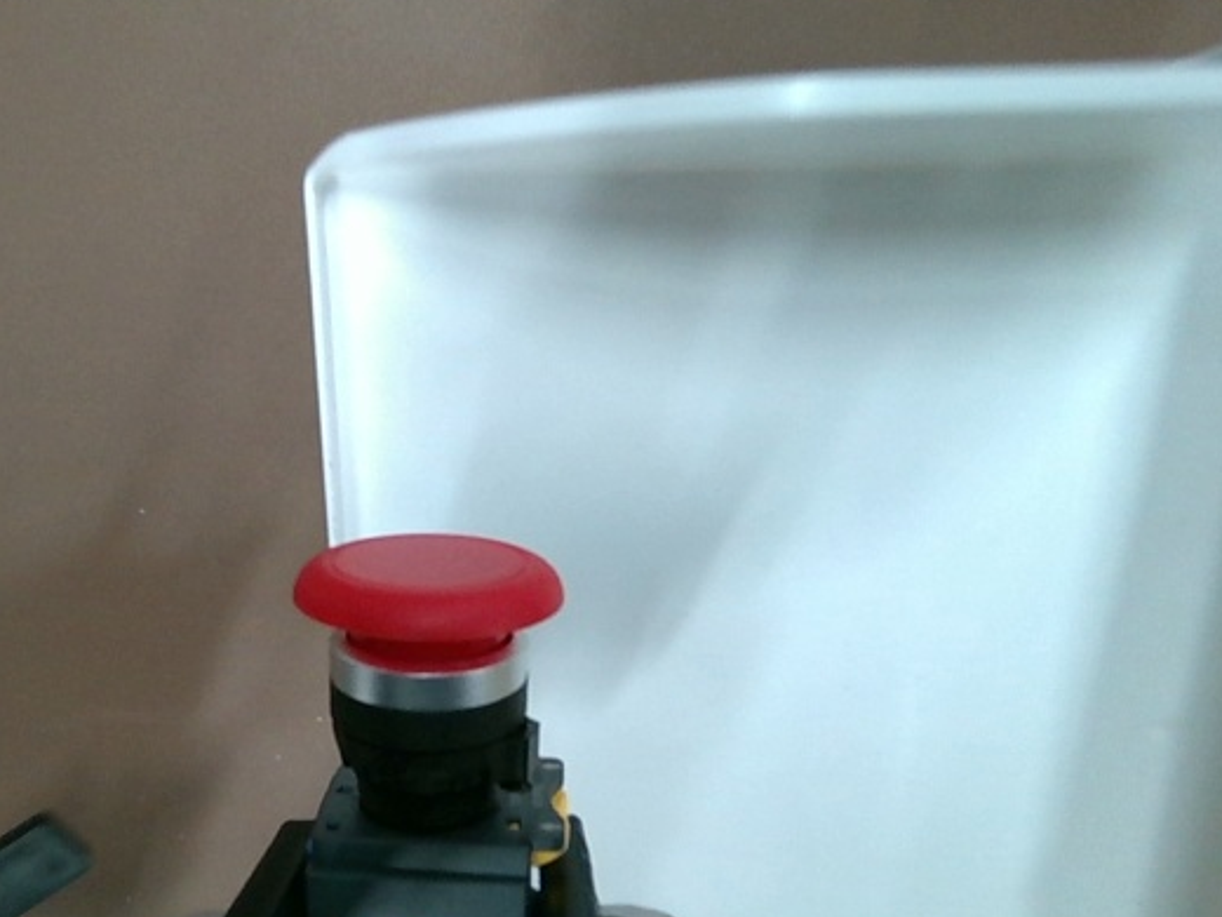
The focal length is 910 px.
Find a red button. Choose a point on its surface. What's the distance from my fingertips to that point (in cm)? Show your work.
Where the fingertips would meet: pixel (427, 864), depth ≈ 16.4 cm
Red button: pixel (421, 600), depth ≈ 12.3 cm
Forward = object depth - fingertip depth = 12.3 - 16.4 = -4.1 cm
Right of the fingertips ≈ 0.2 cm
Down from the fingertips ≈ -5.1 cm
Total distance = √(forward² + right² + down²) = √((-4.1)² + 0.2² + (-5.1)²) = 6.5 cm
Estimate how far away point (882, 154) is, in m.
0.224
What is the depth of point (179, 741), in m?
0.375
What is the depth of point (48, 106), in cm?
30.6
